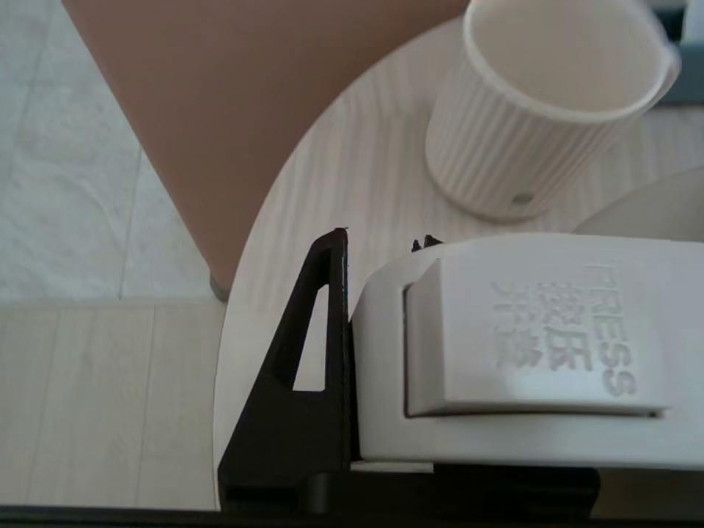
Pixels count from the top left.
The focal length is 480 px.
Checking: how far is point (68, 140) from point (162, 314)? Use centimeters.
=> Approx. 55.8 centimeters.
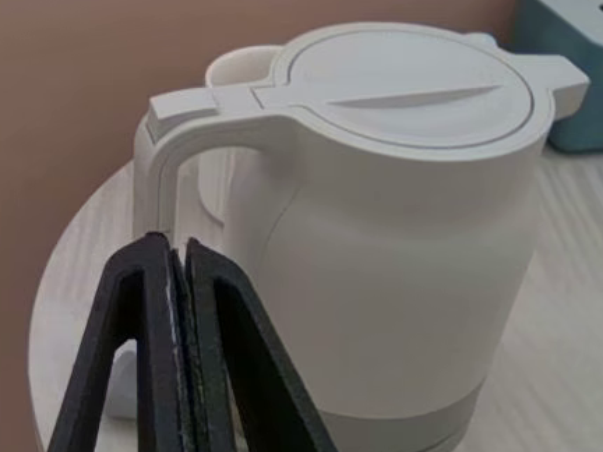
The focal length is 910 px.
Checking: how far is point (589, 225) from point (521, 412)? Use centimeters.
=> Approx. 19.8 centimeters.
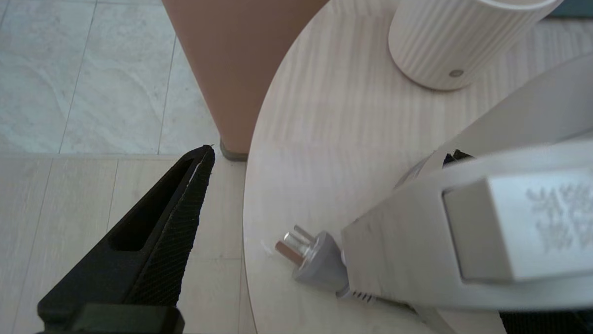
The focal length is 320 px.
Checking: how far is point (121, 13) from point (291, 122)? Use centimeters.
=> Approx. 132.3 centimeters.
